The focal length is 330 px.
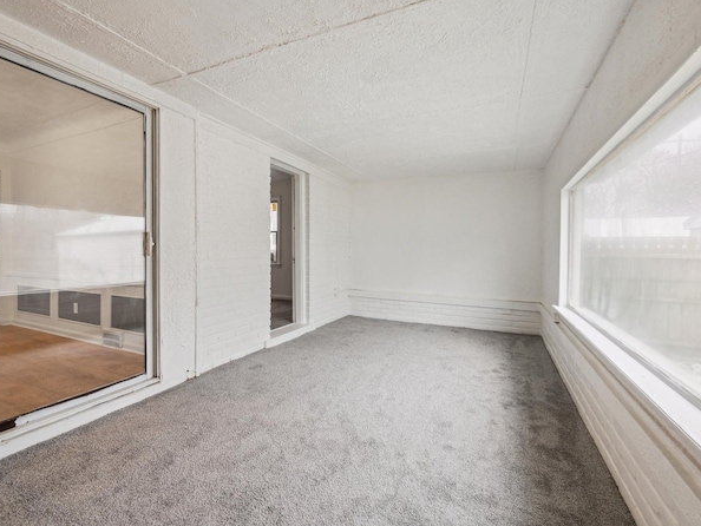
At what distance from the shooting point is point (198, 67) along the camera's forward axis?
2223 mm

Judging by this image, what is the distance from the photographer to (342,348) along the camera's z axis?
3925 mm

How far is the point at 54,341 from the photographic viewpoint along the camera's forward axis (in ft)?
11.2

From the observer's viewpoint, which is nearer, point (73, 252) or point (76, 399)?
point (76, 399)

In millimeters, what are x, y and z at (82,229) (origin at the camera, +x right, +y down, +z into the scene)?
(-2436, -307, 2914)

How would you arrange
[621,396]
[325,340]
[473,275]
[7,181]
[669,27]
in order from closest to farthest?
[669,27] → [621,396] → [7,181] → [325,340] → [473,275]

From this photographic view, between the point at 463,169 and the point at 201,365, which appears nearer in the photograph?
the point at 201,365

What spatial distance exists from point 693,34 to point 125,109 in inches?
128

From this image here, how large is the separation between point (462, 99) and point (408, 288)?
333 cm

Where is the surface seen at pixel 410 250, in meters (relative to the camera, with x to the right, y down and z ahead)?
(0.99, -0.21, 5.49)

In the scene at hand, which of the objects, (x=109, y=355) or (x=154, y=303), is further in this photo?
(x=109, y=355)

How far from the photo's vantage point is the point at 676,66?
1.24 m

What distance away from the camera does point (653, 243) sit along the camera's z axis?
1.67 meters

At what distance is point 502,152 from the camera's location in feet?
13.3

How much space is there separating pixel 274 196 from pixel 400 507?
6652 millimetres

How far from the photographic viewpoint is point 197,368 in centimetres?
297

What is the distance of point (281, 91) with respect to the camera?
2.55 metres

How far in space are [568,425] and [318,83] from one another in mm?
2953

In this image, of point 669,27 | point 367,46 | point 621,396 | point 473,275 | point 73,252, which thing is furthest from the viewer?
point 473,275

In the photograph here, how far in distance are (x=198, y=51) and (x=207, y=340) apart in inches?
92.6

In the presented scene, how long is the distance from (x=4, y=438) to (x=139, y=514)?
1071mm

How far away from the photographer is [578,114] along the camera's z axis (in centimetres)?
272

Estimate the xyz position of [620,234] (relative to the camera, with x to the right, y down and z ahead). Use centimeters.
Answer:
(168, -18, 210)
